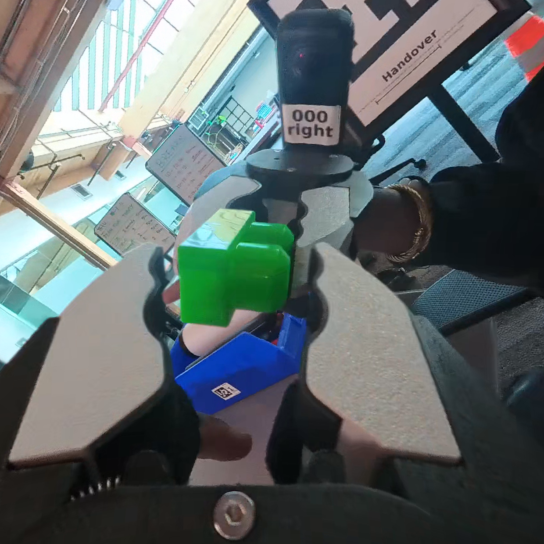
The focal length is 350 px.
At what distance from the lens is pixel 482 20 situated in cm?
48.7

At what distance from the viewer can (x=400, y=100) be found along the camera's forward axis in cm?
53.8

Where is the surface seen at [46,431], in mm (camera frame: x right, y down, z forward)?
(-42, 29, 60)

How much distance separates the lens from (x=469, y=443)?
6.6 centimetres

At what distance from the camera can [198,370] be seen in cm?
50.6

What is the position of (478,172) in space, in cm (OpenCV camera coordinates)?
(17.9, -8.8, 33.3)

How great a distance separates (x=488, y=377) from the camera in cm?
68.9

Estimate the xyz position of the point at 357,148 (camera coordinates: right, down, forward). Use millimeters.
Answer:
(129, -196, 574)

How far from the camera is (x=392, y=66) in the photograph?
0.532 m

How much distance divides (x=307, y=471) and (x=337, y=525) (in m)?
0.011

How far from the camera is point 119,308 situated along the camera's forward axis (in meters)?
0.089

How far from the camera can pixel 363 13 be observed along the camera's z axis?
0.528 meters

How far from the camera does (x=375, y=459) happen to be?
0.064 metres
